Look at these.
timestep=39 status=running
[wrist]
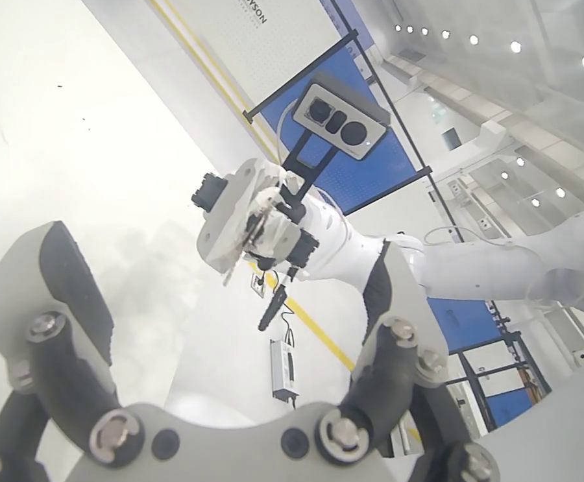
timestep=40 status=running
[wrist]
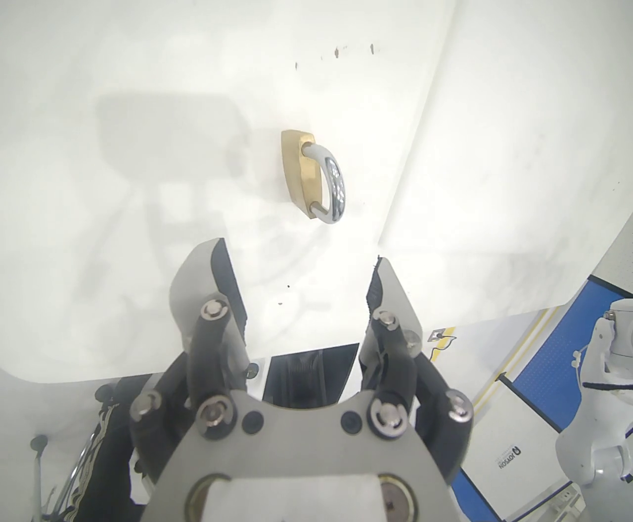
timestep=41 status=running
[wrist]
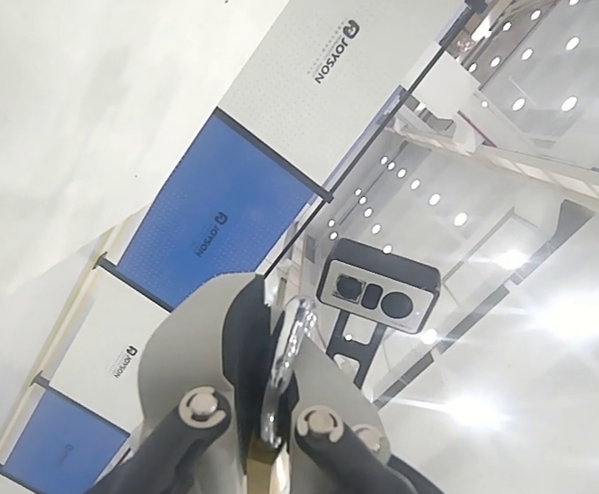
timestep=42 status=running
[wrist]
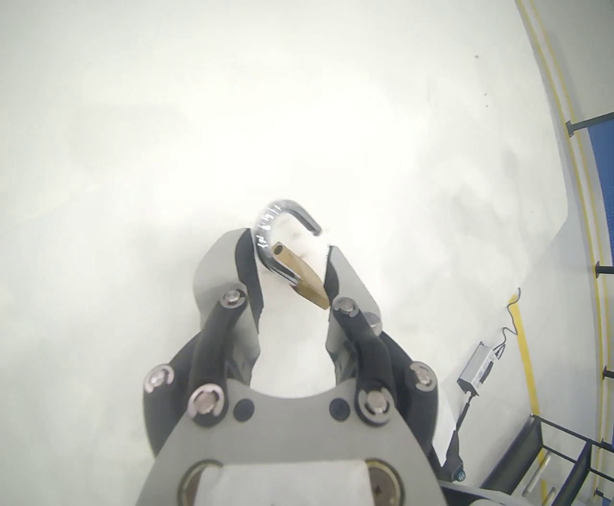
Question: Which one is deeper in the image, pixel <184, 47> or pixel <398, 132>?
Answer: pixel <398, 132>

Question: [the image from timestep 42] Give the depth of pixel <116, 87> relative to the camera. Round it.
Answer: 13 centimeters

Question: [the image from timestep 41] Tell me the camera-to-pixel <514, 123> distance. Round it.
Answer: 754 centimeters

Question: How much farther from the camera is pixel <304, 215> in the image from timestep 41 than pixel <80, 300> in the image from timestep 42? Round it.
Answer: 312 centimeters

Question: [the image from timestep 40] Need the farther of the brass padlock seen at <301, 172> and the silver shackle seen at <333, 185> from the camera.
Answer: the brass padlock

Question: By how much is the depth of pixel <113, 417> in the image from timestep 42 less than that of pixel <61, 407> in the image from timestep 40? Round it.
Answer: 78 centimeters

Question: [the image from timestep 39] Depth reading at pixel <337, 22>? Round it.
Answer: 260 centimeters

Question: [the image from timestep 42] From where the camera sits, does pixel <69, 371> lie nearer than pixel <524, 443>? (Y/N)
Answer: Y

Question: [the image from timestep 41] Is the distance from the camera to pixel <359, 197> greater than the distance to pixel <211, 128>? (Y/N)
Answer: Y

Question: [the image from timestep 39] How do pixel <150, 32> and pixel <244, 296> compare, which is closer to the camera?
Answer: pixel <244, 296>

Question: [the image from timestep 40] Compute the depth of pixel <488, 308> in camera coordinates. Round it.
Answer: 37 centimeters

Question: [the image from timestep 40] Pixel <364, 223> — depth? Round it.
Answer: 20 centimeters

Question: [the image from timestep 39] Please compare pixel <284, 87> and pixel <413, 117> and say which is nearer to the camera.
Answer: pixel <284, 87>

